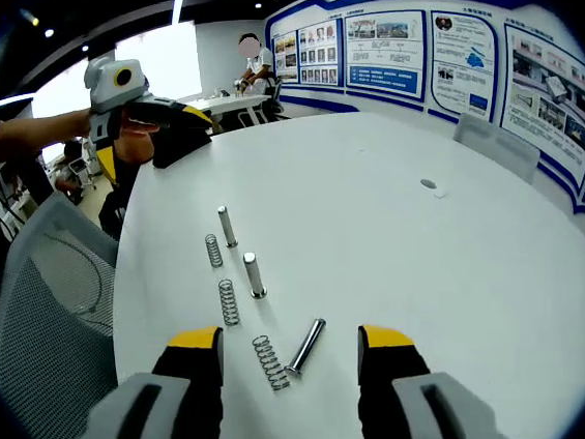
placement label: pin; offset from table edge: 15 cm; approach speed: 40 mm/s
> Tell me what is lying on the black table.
The table is white, not black, and metal pins and springs are on it.
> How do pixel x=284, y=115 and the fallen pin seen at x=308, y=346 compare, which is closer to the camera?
fallen pin seen at x=308, y=346
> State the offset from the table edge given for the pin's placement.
15 cm
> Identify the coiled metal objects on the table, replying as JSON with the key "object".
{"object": "springs"}
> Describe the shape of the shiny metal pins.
Thin cylinders with a flared end
